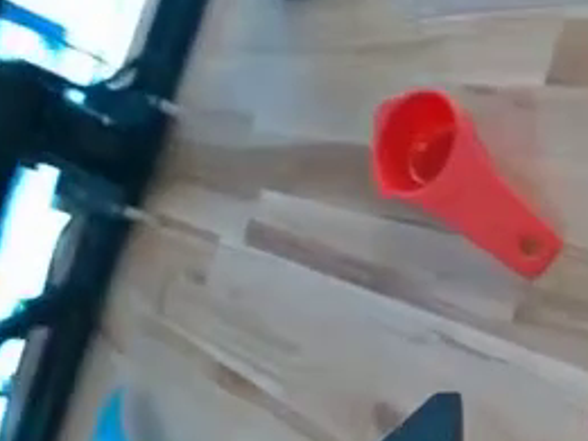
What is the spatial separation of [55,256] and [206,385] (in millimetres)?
341

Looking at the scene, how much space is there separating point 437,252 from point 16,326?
0.477 metres

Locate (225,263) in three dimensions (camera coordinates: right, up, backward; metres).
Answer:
(-0.051, -0.035, -0.605)

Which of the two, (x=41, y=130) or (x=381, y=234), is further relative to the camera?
(x=41, y=130)

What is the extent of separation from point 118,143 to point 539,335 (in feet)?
1.726

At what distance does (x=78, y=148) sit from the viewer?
2.461ft

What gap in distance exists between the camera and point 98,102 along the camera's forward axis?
0.775m

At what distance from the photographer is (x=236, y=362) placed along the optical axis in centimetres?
54.6

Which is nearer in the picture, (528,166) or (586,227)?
(586,227)

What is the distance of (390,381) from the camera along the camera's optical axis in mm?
408

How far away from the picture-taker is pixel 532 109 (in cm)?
38.1

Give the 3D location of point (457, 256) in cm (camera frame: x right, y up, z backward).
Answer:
(8.9, -1.9, -39.3)

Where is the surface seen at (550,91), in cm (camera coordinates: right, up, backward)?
(13.4, 6.9, -37.4)

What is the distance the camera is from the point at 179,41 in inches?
31.03

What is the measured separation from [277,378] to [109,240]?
1.108 ft

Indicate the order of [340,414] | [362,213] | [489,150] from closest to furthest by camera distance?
1. [489,150]
2. [340,414]
3. [362,213]

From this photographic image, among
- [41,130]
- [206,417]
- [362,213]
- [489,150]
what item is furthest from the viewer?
[41,130]

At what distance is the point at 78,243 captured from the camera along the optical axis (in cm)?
80.3

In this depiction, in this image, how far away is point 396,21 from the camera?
0.508 metres

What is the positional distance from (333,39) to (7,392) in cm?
53.9

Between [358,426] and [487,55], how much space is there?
0.228 metres

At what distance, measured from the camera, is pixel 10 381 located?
854mm
